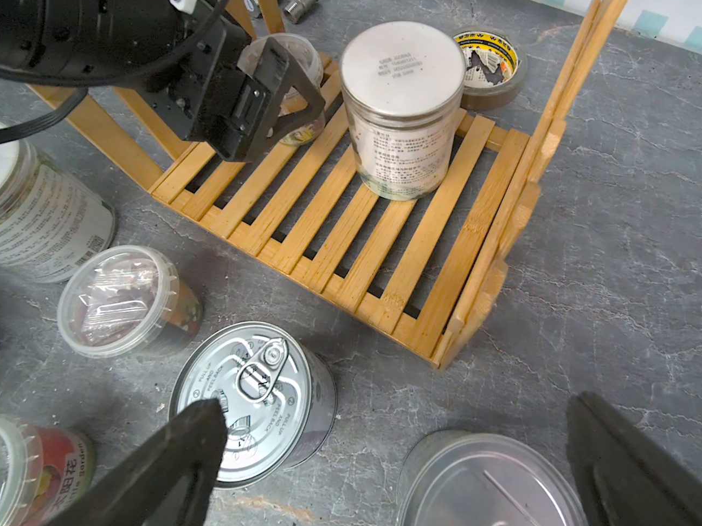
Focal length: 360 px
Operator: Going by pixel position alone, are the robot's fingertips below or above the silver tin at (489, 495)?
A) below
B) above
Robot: B
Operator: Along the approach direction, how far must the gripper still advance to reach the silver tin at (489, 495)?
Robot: 0.022 metres.
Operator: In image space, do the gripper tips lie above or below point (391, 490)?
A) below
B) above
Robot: B
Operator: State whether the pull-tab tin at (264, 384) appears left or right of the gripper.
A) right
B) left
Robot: B
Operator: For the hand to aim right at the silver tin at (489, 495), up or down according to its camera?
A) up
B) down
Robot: B
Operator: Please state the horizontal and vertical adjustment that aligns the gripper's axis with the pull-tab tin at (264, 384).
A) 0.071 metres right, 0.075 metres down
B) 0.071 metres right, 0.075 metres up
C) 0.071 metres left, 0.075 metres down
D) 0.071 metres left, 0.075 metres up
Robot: C
